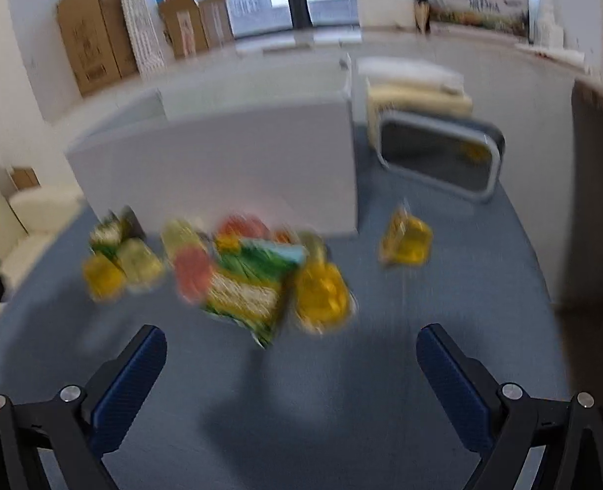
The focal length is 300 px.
more distant: the spot at pixel (292, 209) or the spot at pixel (344, 152):
The spot at pixel (292, 209).
the spot at pixel (241, 183)/the spot at pixel (546, 186) farther from lens:
The spot at pixel (546, 186).
3D dist the spot at pixel (292, 209) to the spot at pixel (44, 326):
27.5 cm.
Euclidean distance the spot at pixel (241, 183) to the spot at pixel (307, 220):
6.2 cm.
the spot at pixel (267, 319) camera range:
18.5 cm.
